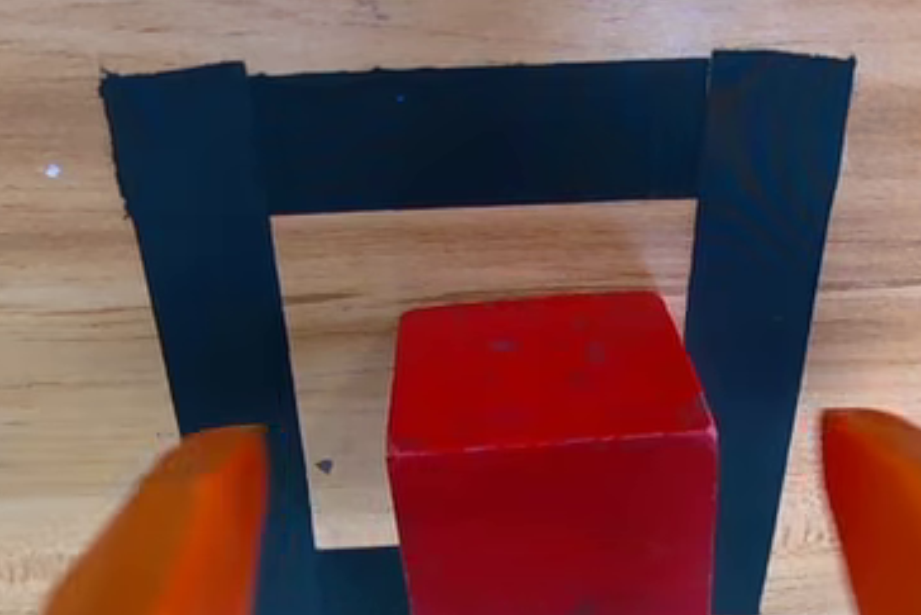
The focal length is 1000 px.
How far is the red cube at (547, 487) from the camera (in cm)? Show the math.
Physical size ≈ 3.7 cm
Edge pixels: (393, 500), (714, 474)
Size in the image = sqrt((714 - 393)^2 + (500 - 474)^2) = 322 px
Depth = focal length * physical size / size in the image = 1000 * 3.7 / 322 = 11.5 cm
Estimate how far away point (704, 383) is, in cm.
16.1
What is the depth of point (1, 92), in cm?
13.5
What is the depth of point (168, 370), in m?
0.158
